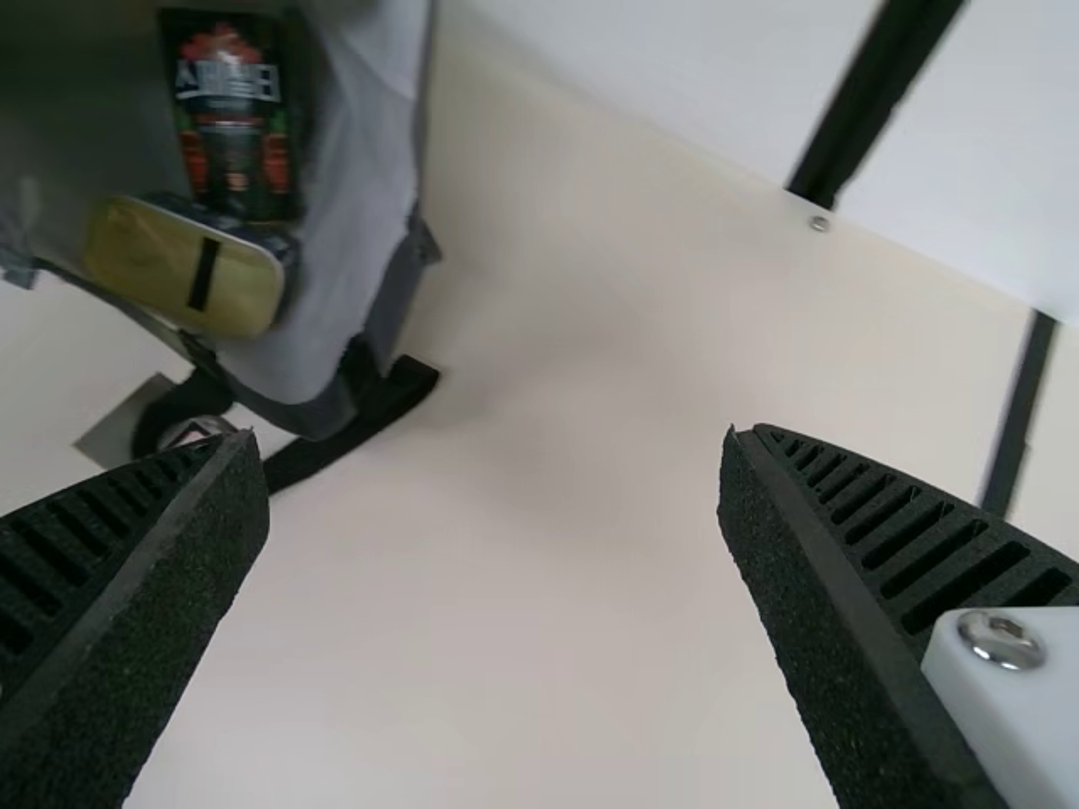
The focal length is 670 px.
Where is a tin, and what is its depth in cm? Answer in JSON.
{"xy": [186, 267], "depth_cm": 36.2}
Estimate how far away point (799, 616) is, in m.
0.08
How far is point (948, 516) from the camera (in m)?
0.08
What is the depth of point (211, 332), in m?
0.38
